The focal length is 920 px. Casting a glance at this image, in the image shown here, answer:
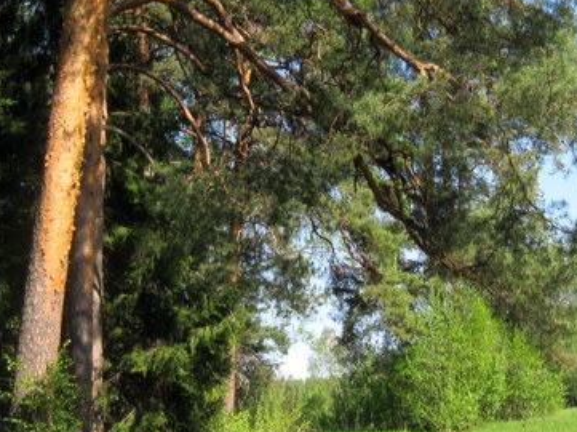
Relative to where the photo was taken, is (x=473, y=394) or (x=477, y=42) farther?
(x=473, y=394)

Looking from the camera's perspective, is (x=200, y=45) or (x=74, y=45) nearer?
(x=74, y=45)

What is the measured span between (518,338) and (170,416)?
11945 millimetres

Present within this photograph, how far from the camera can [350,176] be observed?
15071 millimetres

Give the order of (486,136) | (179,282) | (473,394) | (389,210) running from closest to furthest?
(486,136) → (389,210) → (179,282) → (473,394)

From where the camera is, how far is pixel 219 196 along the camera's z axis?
51.7 feet

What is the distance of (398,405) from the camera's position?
38722mm

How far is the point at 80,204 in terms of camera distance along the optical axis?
1565 cm

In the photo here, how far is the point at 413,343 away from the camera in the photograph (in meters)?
32.7

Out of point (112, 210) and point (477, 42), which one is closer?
point (477, 42)

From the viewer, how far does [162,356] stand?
20145mm

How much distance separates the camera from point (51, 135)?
43.6ft

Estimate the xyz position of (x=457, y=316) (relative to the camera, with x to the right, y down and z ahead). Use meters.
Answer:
(5.10, 3.01, 27.42)

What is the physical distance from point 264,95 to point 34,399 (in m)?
6.59

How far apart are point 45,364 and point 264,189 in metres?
4.50

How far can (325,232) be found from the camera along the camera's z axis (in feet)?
70.1

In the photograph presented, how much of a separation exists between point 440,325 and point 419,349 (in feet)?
7.87

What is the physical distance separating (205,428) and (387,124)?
10470 millimetres

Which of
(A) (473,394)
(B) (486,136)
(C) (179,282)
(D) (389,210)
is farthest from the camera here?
(A) (473,394)

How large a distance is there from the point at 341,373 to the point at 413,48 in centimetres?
3330

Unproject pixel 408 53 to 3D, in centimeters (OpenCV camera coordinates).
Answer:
(174, -234, 1340)

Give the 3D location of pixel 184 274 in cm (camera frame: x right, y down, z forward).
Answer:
(-230, 131, 2081)

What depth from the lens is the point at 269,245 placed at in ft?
69.6
